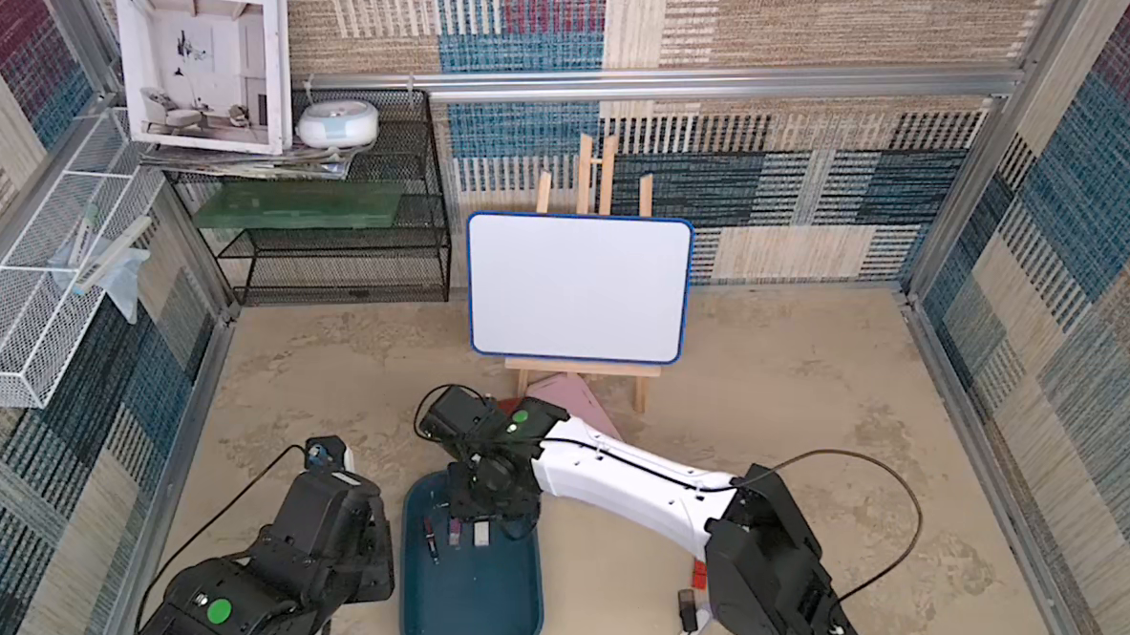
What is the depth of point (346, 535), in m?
0.540
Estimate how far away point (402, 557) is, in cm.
87.4
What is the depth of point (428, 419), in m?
0.751
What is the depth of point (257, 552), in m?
0.524
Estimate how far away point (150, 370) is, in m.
1.054
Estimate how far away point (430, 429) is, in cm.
75.4
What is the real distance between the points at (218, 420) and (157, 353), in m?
0.132
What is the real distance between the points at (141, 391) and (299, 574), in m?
0.659
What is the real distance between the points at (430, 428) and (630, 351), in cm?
36.2
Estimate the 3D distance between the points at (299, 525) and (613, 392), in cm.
65.1
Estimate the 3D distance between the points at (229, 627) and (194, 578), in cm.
4.6
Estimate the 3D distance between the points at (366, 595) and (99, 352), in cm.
55.1
